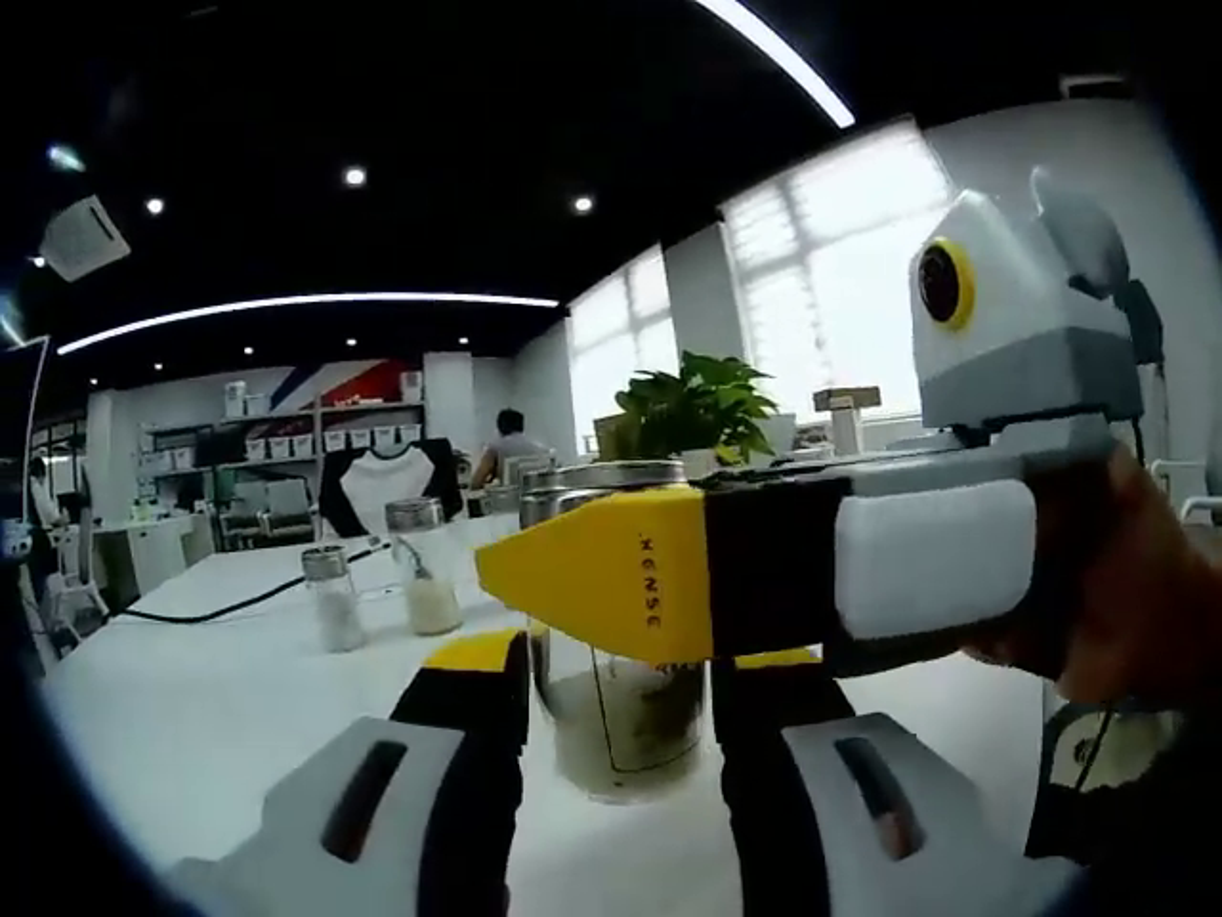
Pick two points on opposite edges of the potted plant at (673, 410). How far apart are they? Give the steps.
Actual size ≈ 34.0 cm
Endpoints: (620, 404), (756, 421)
Size in pixels = √((756 − 620)² + (421 − 404)²) = 137 px
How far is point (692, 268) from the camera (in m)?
2.85
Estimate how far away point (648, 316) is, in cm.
336.3
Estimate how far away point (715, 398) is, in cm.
83.8
